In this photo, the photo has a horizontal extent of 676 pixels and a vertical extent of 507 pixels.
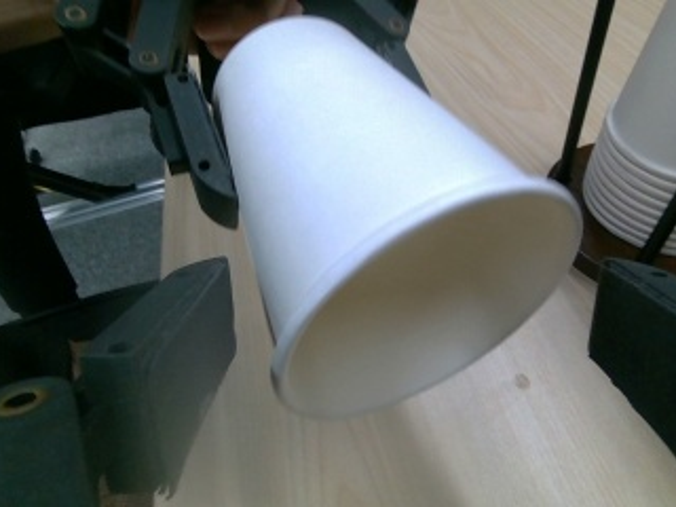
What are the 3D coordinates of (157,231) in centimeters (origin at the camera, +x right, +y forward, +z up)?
(-49.5, 130.4, 6.1)

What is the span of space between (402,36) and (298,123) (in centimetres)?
7.8

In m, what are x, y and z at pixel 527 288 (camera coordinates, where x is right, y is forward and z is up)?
(0.040, 0.095, -0.007)

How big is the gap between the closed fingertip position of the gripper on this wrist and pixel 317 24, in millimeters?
74

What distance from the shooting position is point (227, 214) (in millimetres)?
125

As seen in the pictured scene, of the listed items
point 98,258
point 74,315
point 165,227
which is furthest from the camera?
point 98,258

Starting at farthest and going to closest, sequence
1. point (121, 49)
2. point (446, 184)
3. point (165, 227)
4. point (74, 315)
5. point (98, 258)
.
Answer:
point (98, 258) > point (74, 315) > point (165, 227) > point (121, 49) > point (446, 184)

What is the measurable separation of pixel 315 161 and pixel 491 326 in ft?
0.18

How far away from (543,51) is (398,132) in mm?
326

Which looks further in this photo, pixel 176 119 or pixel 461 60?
pixel 461 60

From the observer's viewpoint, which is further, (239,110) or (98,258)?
(98,258)

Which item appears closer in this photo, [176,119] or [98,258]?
[176,119]

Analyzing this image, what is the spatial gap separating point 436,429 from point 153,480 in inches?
5.21

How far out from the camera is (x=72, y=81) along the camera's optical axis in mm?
363

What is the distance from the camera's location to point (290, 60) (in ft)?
0.37

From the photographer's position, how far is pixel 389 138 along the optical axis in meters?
0.08

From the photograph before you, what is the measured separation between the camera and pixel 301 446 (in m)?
0.18

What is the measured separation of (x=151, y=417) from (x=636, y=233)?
21.0cm

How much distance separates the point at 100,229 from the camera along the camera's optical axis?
1.33 metres

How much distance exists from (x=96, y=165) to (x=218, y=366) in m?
1.78

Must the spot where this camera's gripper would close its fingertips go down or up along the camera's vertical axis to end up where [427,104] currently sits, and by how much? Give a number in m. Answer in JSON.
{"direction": "up", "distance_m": 0.037}

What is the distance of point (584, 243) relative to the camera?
0.682 ft

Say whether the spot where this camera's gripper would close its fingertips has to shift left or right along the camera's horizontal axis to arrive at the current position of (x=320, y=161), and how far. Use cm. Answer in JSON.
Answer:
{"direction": "left", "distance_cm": 2.0}

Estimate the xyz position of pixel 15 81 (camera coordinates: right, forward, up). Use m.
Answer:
(-0.228, 0.342, 0.123)

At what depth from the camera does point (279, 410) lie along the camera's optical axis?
0.19 m

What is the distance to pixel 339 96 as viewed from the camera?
9.6 cm

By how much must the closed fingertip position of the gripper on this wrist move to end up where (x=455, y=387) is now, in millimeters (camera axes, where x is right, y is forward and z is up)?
(31, 74, -49)
